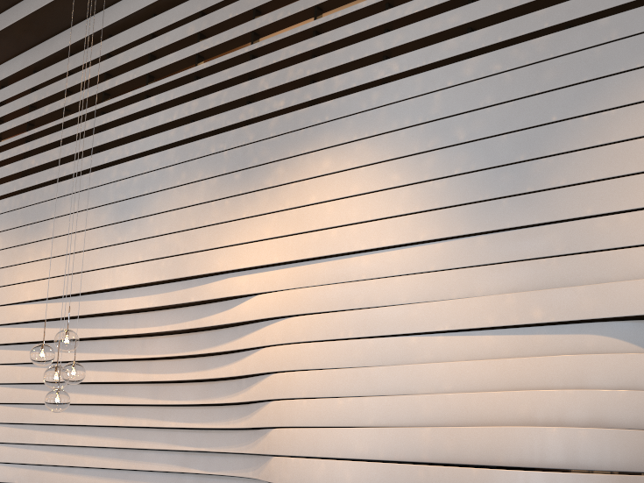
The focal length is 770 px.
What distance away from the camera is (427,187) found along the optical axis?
4.56 m

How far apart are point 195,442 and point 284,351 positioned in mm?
1600

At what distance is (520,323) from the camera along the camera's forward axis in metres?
3.93

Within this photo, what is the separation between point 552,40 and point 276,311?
2295mm

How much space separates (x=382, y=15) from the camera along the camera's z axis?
510 cm

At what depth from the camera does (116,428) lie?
6.46 metres

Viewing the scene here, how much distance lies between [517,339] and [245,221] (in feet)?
7.33

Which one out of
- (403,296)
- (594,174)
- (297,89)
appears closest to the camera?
(594,174)

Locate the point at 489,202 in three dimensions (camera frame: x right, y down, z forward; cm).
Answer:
(92, -21, 429)

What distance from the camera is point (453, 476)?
10.3ft

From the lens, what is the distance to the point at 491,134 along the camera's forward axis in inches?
173

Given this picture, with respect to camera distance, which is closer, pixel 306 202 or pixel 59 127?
pixel 306 202

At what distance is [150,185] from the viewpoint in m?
6.19

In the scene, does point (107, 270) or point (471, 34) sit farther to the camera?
point (107, 270)

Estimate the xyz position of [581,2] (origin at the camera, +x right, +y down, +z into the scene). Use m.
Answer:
(1.36, -1.24, 4.25)

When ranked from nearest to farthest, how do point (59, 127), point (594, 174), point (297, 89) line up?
point (594, 174) → point (297, 89) → point (59, 127)

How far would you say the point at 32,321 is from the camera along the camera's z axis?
692 centimetres

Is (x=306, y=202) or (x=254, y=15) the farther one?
(x=254, y=15)

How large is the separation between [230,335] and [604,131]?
2.84m

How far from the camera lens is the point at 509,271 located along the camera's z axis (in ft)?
13.5

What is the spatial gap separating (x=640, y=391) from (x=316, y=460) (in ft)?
6.02

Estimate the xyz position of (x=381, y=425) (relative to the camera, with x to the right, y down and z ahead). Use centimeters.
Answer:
(33, 100, 413)

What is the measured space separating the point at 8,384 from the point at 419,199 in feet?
15.3
